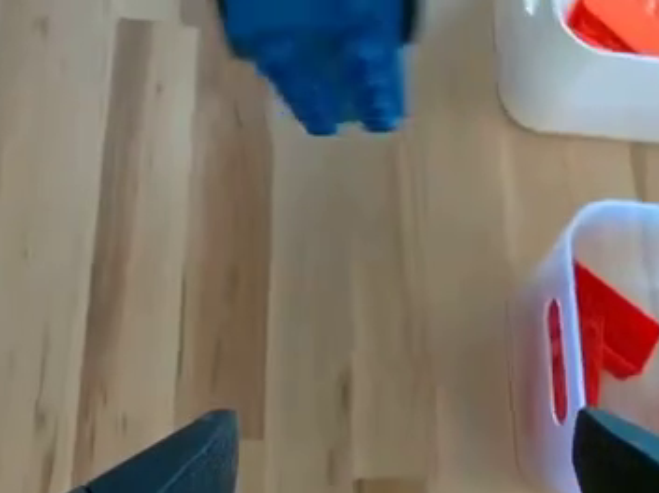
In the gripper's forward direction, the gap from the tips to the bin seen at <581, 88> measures 24.8 centimeters.
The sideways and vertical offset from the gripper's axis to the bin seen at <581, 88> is 10.9 centimeters to the right and 6.4 centimeters up.
